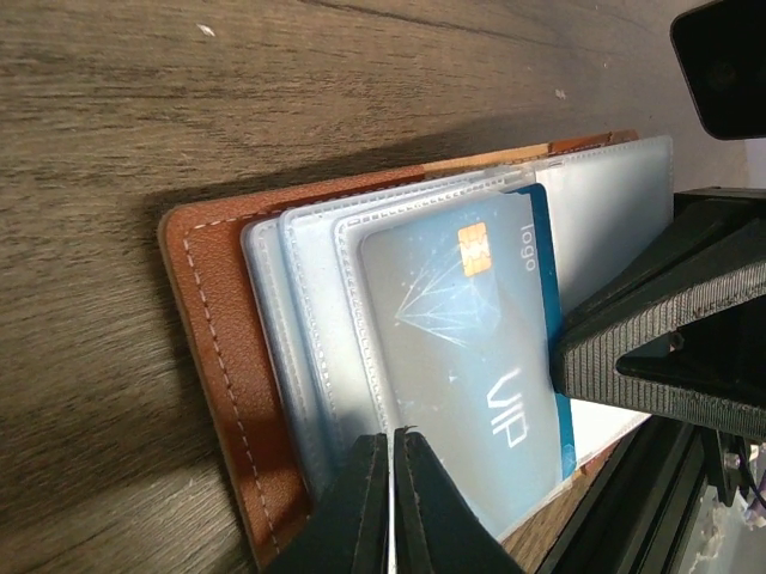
If arms enter from the left and right edges of the photo and the nearer arm always does the grasp, should the right arm take the card holder @ (200, 232)?
Answer: No
To centre the card holder @ (200, 232) in the photo, should the camera be panned right or left?
Answer: Left
